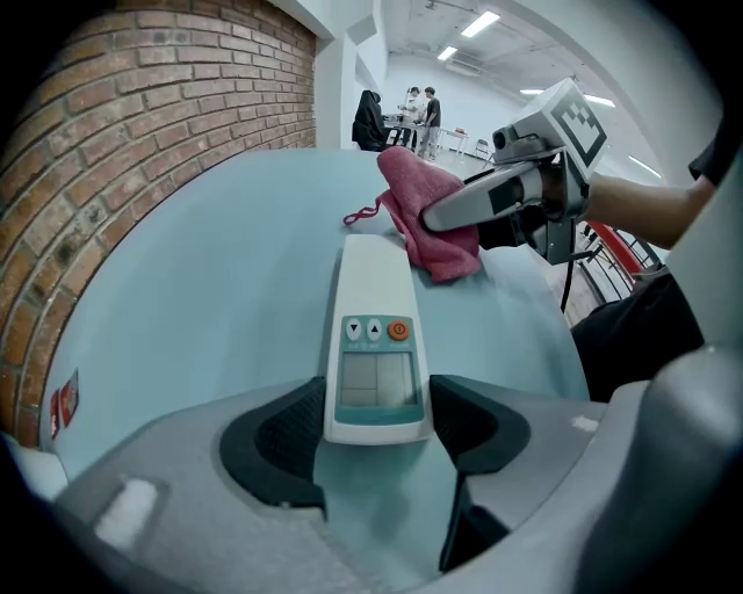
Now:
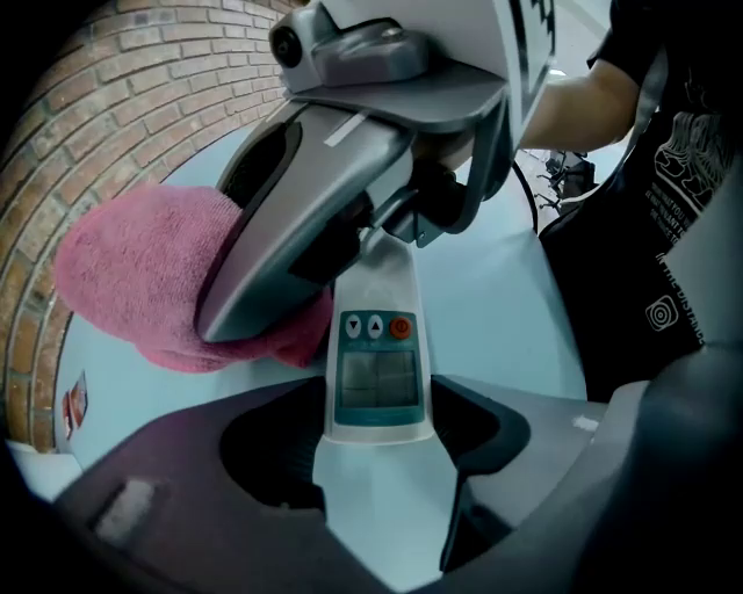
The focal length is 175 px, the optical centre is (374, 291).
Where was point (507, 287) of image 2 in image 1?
[499, 289]
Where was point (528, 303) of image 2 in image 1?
[521, 303]
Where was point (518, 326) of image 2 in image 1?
[512, 324]
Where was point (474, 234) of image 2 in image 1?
hidden
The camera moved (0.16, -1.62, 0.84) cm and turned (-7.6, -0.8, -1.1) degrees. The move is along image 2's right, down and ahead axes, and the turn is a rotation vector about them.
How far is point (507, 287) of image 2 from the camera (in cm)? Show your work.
In image 1: (499, 289)
Lens distortion: too large to triangulate
Estimated depth ≈ 14.7 cm
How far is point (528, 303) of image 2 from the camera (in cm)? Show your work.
In image 1: (521, 303)
Lens distortion: too large to triangulate
Estimated depth ≈ 14.1 cm
